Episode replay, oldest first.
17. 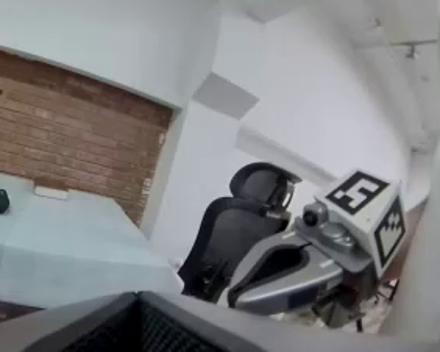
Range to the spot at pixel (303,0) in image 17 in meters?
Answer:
about 1.26 meters
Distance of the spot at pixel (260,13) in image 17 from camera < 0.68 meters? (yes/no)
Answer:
no
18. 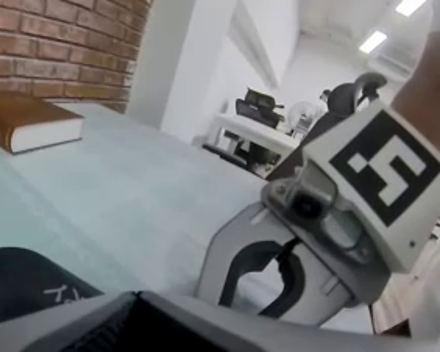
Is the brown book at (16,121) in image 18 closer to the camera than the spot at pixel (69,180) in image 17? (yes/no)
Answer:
yes
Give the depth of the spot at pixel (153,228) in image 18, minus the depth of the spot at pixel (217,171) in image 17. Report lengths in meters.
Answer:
-1.34 meters
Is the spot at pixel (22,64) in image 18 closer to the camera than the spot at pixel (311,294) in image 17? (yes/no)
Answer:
no
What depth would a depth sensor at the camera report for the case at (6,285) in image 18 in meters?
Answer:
about 0.08 meters
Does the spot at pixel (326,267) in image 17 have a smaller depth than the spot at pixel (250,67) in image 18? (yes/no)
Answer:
yes
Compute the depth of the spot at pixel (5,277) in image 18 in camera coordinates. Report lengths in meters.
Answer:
about 0.08 meters
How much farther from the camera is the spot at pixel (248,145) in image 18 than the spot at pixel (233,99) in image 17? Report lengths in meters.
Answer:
0.81 meters
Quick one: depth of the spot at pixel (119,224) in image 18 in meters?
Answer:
about 0.24 meters
